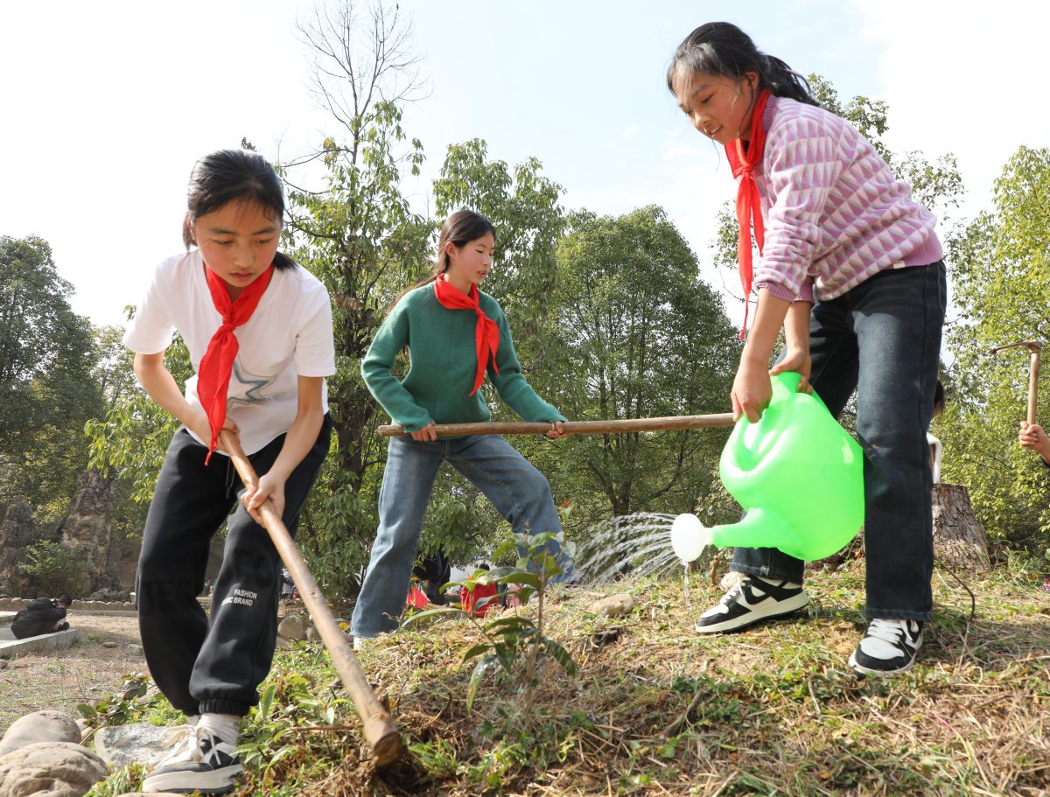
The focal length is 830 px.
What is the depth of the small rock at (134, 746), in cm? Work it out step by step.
Opposite edges: (93, 743), (182, 737)
Real size ≈ 29.7 cm
Size in the image = √((182 - 93)² + (743 - 737)²) = 89 px
Depth = focal length · real size / size in the image = 830 · 29.7 / 89 = 277.0 cm
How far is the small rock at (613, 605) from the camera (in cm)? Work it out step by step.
Opposite edges: (592, 612), (632, 599)
Real size ≈ 15.5 cm
Size in the image = √((632 - 592)² + (612 - 599)²) = 42 px
Depth = focal length · real size / size in the image = 830 · 15.5 / 42 = 306.3 cm
